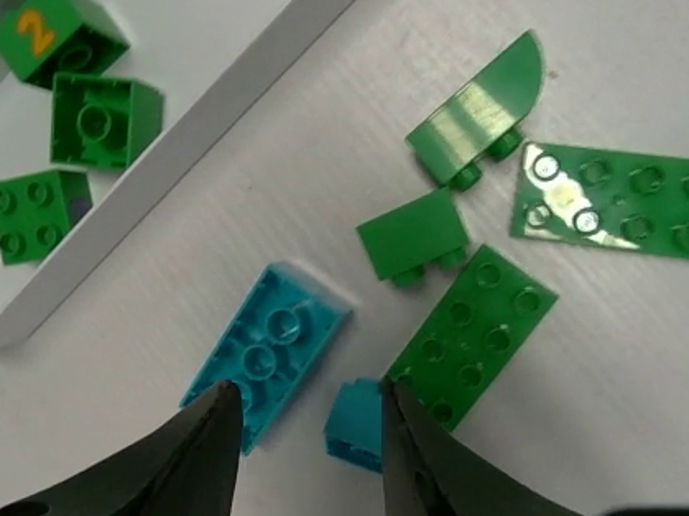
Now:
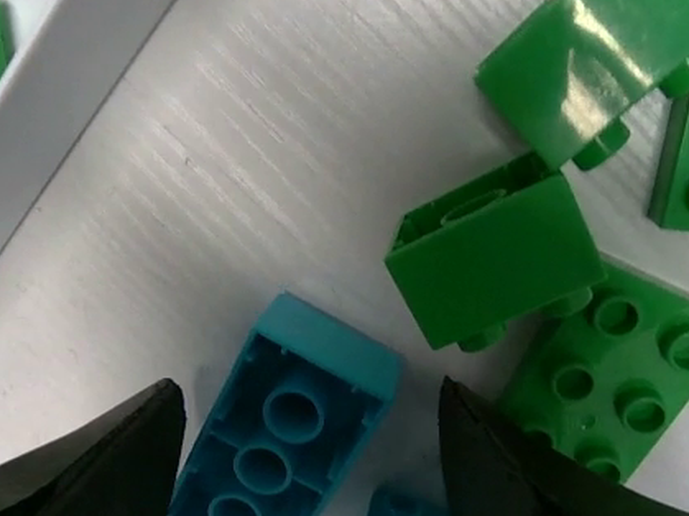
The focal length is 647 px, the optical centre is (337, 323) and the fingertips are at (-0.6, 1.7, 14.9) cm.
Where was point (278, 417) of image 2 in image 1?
[273, 327]
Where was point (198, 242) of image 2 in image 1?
[248, 236]
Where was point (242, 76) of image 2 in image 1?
[286, 144]
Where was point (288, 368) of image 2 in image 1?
[283, 295]
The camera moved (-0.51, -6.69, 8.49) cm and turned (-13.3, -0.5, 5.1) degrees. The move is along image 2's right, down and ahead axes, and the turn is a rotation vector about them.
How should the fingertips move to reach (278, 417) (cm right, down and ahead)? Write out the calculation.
Same point in image 1: (273, 327)
Lens distortion: small
With the camera's turn undone = (273, 327) rotated by (13.3, 0.5, -5.1) degrees = (271, 180)
Shift in y = 180 − 417 = -237 px
Pixels from centre = 180 − 323 = -143 px
Depth = (focal length × move down − pixels from centre × move ahead) / shift = (647 × (-6.69) − (-143) × 8.49) / (-237) = (-4328.43 − (-1214.07)) / (-237) = -3114.36 / (-237) = 13.1 cm
Right of the camera = (x − centre x) × depth / focal length = (278 − 337) × 13.1 / 647 = -1.2 cm
Down from the camera = (y − centre y) × depth / focal length = (417 − 323) × 13.1 / 647 = 1.9 cm
From the fingertips = (right, down, depth) − fingertips = (-1.2, 1.9, 13.1) − (-0.6, 1.7, 14.9) = (-0.6, 0.2, -1.8) cm
Between the fingers? maybe
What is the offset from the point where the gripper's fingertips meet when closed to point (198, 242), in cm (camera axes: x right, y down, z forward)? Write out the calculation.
Same point in image 1: (248, 236)
Lens distortion: small
With the camera's turn undone = (248, 236) rotated by (13.3, 0.5, -5.1) degrees = (234, 84)
Shift in y = 84 − 242 = -158 px
Pixels from centre = 84 − 323 = -239 px
Depth = (focal length × move down − pixels from centre × move ahead) / shift = (647 × (-6.69) − (-239) × 8.49) / (-158) = (-4328.43 − (-2029.11)) / (-158) = -2299.32 / (-158) = 14.6 cm
Right of the camera = (x − centre x) × depth / focal length = (198 − 337) × 14.6 / 647 = -3.1 cm
Down from the camera = (y − centre y) × depth / focal length = (242 − 323) × 14.6 / 647 = -1.8 cm
From the fingertips = (right, down, depth) − fingertips = (-3.1, -1.8, 14.6) − (-0.6, 1.7, 14.9) = (-2.5, -3.5, -0.3) cm
Between the fingers? no
